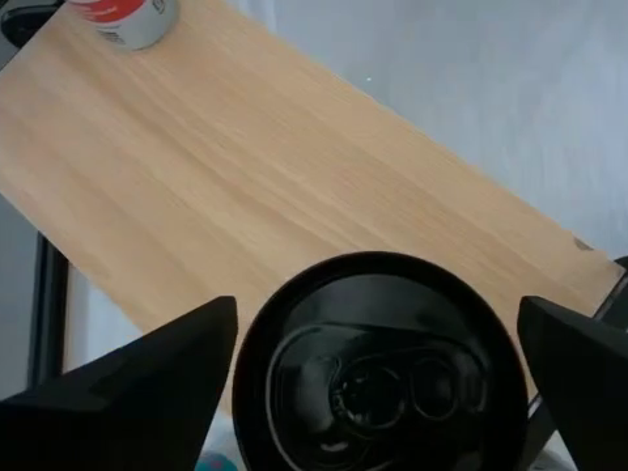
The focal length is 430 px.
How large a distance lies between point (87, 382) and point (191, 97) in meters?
0.249

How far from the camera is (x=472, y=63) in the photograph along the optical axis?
1.352 feet

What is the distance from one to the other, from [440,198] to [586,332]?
0.166 metres

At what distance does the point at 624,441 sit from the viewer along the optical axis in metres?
0.069

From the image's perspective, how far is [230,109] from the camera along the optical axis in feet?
0.901

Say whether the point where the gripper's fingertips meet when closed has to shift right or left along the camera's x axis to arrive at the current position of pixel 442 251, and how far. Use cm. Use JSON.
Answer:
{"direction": "right", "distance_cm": 5.6}

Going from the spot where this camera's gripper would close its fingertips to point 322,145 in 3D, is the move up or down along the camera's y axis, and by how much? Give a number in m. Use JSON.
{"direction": "up", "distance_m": 0.075}

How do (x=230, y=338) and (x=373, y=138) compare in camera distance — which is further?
(x=373, y=138)

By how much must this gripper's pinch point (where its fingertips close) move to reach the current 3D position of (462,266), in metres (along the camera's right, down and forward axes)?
(0.066, -0.003, 0.119)

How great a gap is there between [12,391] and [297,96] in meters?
0.392

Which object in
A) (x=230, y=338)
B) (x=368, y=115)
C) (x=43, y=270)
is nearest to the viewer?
(x=230, y=338)

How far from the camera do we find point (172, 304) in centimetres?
25.2

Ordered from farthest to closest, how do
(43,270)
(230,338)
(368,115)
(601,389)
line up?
(43,270)
(368,115)
(230,338)
(601,389)

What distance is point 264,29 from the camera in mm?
284

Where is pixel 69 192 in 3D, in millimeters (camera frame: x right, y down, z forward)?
(-157, -27, 280)

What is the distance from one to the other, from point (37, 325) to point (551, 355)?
45.1 cm

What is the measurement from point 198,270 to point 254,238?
38mm

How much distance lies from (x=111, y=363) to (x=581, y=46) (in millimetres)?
484

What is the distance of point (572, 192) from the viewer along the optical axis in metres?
0.368

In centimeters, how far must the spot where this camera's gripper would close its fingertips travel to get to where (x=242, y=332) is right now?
14.7

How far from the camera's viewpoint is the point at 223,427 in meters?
0.368

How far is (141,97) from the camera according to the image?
288 millimetres

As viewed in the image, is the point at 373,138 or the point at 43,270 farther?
the point at 43,270

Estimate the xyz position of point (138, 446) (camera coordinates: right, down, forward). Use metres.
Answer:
(-0.027, 0.032, 0.065)

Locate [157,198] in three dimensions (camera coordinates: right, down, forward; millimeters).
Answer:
(-97, -23, 269)

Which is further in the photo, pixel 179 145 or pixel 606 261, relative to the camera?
pixel 179 145

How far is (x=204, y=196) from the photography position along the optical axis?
0.866ft
